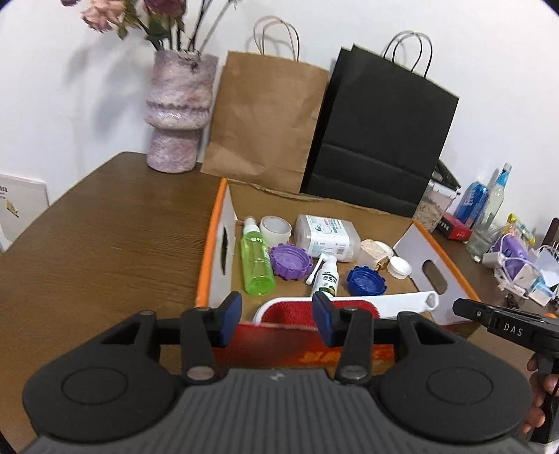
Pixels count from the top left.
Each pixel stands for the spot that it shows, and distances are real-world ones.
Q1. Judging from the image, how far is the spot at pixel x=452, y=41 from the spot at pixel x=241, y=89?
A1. 0.531 m.

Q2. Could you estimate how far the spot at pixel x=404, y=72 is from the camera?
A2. 0.375 m.

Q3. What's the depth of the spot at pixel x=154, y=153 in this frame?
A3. 0.459 m.

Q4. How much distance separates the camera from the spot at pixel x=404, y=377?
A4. 0.053 m.

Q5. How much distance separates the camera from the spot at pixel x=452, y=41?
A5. 0.391 m.

